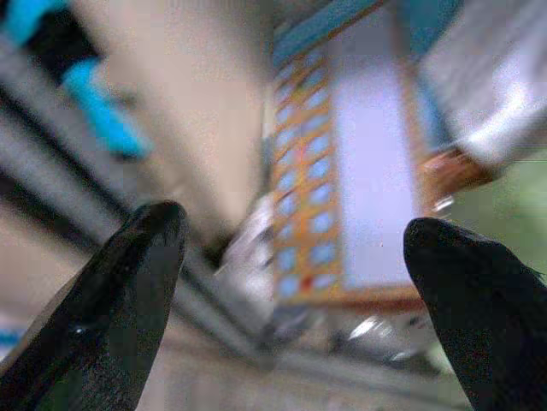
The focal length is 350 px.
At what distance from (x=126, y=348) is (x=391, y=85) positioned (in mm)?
423

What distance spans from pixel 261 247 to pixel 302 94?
230 millimetres

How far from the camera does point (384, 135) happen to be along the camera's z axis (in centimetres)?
40.5

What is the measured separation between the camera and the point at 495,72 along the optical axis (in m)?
0.344

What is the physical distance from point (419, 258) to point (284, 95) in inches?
18.44

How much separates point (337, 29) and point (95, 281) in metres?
0.517

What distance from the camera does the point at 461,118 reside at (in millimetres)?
360

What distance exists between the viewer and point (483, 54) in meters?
0.355

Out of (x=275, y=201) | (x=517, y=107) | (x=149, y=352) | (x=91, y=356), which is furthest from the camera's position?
(x=275, y=201)

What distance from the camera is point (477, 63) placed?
35.9 centimetres

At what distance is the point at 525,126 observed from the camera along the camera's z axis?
0.320 m

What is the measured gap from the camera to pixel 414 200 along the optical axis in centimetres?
36.5

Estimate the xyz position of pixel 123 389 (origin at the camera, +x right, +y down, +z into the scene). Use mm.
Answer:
(-30, 35, 68)

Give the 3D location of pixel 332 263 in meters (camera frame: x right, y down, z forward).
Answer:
(0.067, 0.066, 0.413)

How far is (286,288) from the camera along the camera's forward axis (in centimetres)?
45.4

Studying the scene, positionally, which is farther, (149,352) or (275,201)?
(275,201)

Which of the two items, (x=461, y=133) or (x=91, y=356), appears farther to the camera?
(x=461, y=133)

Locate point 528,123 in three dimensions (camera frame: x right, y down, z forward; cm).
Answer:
(23.2, -7.7, 31.8)

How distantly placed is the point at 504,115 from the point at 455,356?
333mm

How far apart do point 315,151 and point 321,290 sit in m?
0.183

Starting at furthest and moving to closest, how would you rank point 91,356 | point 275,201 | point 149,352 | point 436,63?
1. point 275,201
2. point 436,63
3. point 149,352
4. point 91,356

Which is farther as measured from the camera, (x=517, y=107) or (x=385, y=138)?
(x=385, y=138)

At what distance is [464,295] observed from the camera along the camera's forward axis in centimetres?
7.4
